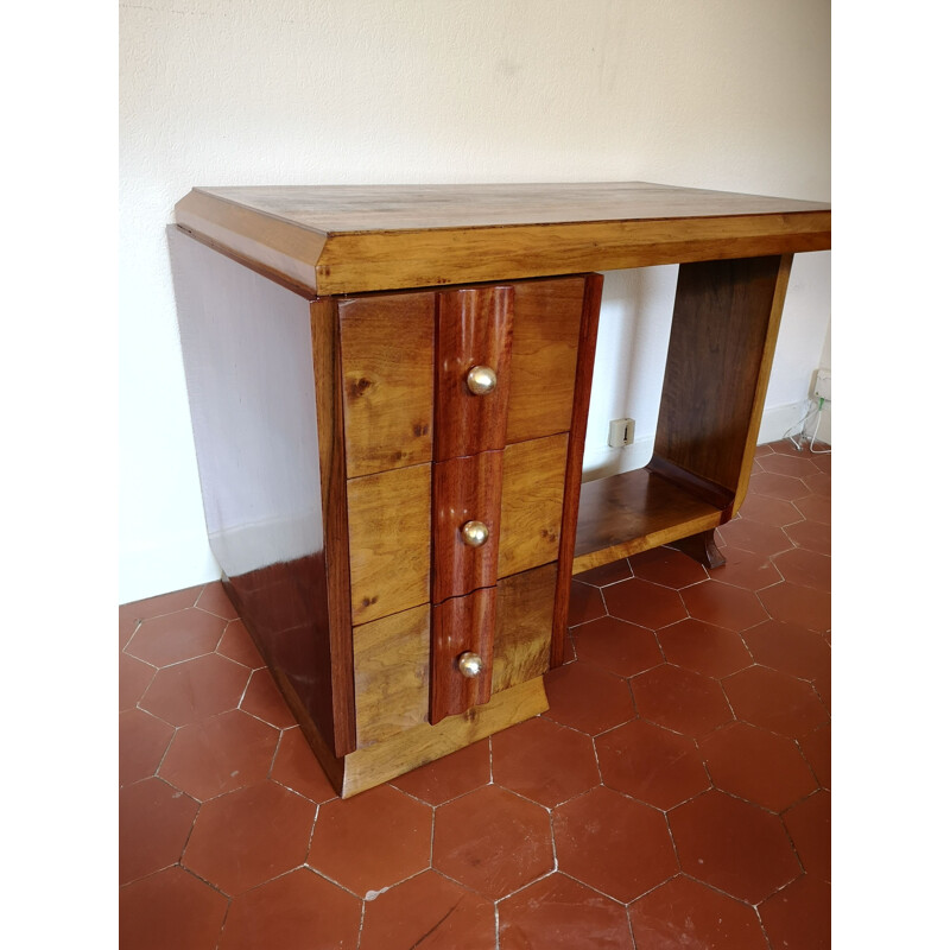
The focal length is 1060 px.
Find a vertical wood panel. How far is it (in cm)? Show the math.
Position in the image: (576, 463)
Endpoints: (555, 663), (594, 274)
Size in pixels = sqrt((594 - 555)^2 + (663 - 274)^2) = 391 px
True size: about 60.5 cm
Distance = focal length * true size / size in pixels = 1060 * 60.5 / 391 = 164.0 cm
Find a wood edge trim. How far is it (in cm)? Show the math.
Position in the image: (555, 249)
Endpoints: (316, 267), (829, 228)
Size in pixels = sqrt((829 - 316)^2 + (267 - 228)^2) = 514 px
True size: about 72.5 cm
Distance = focal length * true size / size in pixels = 1060 * 72.5 / 514 = 149.5 cm
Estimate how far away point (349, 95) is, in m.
1.953
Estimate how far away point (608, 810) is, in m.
1.684
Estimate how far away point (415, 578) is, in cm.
156.0
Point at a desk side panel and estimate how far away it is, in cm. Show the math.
Position in the image: (263, 468)
Endpoints: (213, 251), (337, 753)
Size in pixels = sqrt((337 - 213)^2 + (753 - 251)^2) = 517 px
True size: about 81.9 cm
Distance = focal length * true size / size in pixels = 1060 * 81.9 / 517 = 167.9 cm
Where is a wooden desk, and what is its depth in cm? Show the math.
Position in the image: (455, 430)
Endpoints: (246, 620), (721, 192)
Size in pixels = sqrt((721 - 246)^2 + (620 - 192)^2) = 639 px
True size: about 96.9 cm
Distance = focal length * true size / size in pixels = 1060 * 96.9 / 639 = 160.7 cm
